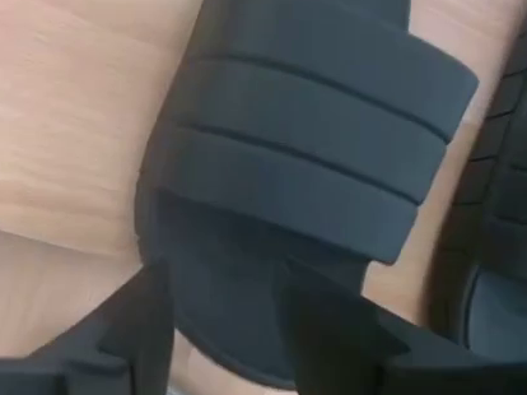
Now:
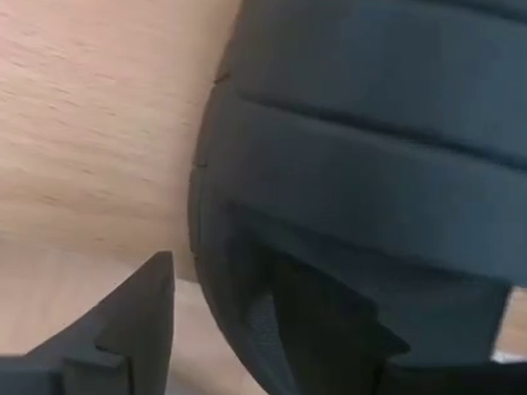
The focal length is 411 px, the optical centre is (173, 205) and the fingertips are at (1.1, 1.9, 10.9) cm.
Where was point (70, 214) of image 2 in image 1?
[47, 213]
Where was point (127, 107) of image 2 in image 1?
[92, 139]
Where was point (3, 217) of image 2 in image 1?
out of view
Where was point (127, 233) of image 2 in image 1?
[91, 228]
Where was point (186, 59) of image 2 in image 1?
[135, 106]
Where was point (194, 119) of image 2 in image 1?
[140, 148]
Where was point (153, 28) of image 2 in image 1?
[112, 85]
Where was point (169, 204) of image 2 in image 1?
[121, 207]
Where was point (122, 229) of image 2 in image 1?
[87, 224]
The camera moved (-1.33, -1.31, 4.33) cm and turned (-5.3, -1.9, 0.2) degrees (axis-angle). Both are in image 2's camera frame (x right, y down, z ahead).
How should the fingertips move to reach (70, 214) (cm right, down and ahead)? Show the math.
Same point in image 1: (47, 213)
Lens distortion: small
Without the rotation = (47, 213) rotated by (5.3, 1.9, -0.2) degrees = (61, 175)
Shift in y = 175 - 214 = -39 px
Pixels from centre = 175 - 205 = -30 px
Depth = (focal length * move down - pixels from centre * move ahead) / shift = (411 * (-1.31) - (-30) * 4.33) / (-39) = (-538.41 - (-129.9)) / (-39) = -408.51 / (-39) = 10.5 cm
Right of the camera = (x - centre x) * depth / focal length = (70 - 173) * 10.5 / 411 = -2.6 cm
Down from the camera = (y - centre y) * depth / focal length = (214 - 205) * 10.5 / 411 = 0.2 cm
Offset = (right, down, depth) - fingertips = (-2.6, 0.2, 10.5) - (1.1, 1.9, 10.9) = (-3.7, -1.7, -0.4) cm
Between the fingers? maybe
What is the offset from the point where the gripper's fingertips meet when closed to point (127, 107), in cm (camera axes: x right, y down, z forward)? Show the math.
Same point in image 1: (92, 139)
Lens distortion: small
Without the rotation = (92, 139) rotated by (5.3, 1.9, -0.2) degrees = (104, 100)
Shift in x = 104 - 127 = -23 px
Pixels from centre = 104 - 173 = -69 px
Depth = (focal length * move right - pixels from centre * move ahead) / shift = (411 * (-1.33) - (-69) * 4.33) / (-23) = (-546.63 - (-298.77)) / (-23) = -247.86 / (-23) = 10.8 cm
Right of the camera = (x - centre x) * depth / focal length = (127 - 173) * 10.8 / 411 = -1.2 cm
Down from the camera = (y - centre y) * depth / focal length = (107 - 205) * 10.8 / 411 = -2.6 cm
Offset = (right, down, depth) - fingertips = (-1.2, -2.6, 10.8) - (1.1, 1.9, 10.9) = (-2.3, -4.5, -0.1) cm
Between the fingers? no
